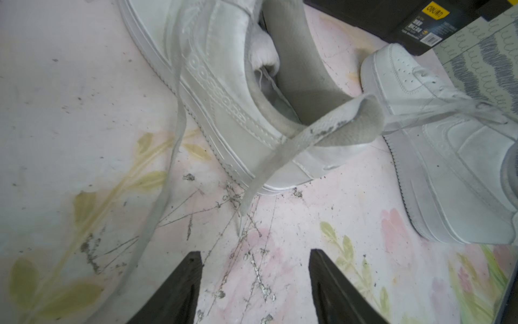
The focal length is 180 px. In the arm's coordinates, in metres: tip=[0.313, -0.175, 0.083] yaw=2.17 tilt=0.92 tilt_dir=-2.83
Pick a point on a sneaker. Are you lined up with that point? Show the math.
Sneaker: pixel (232, 54)
Where the gripper would land, going straight down: (228, 252)
Gap right in the image ≈ -0.023 m (measured parallel to the ground, though from here the point appears right of the landing spot)
Gap up in the image ≈ 0.097 m
Image right, in the arm's axes = (cos(yaw), sin(yaw)) = (cos(2.17), sin(2.17)) = (-0.564, 0.826)
Image up, in the arm's axes = (-sin(yaw), cos(yaw)) = (-0.826, -0.564)
Move = gap right * image right + gap up * image up = -0.023 * (-0.564, 0.826) + 0.097 * (-0.826, -0.564) = (-0.067, -0.074) m
Target = tip + move = (0.313, -0.175) + (-0.067, -0.074) = (0.246, -0.249) m
Length of the move = sqrt((-0.067)^2 + (-0.074)^2) = 0.100 m
Lined up (within 0.02 m)? 0.100 >= 0.02, so no
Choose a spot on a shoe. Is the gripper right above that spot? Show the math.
Shoe: pixel (450, 137)
Where the gripper would land, going straight down: (228, 252)
Gap right in the image ≈ 0.240 m
Gap up in the image ≈ 0.110 m
Image right, in the arm's axes = (cos(yaw), sin(yaw)) = (cos(2.17), sin(2.17)) = (-0.564, 0.826)
Image up, in the arm's axes = (-sin(yaw), cos(yaw)) = (-0.826, -0.564)
Move = gap right * image right + gap up * image up = 0.240 * (-0.564, 0.826) + 0.110 * (-0.826, -0.564) = (-0.226, 0.136) m
Target = tip + move = (0.313, -0.175) + (-0.226, 0.136) = (0.087, -0.039) m
Length of the move = sqrt((-0.226)^2 + 0.136^2) = 0.264 m
Lined up (within 0.02 m)? 0.264 >= 0.02, so no
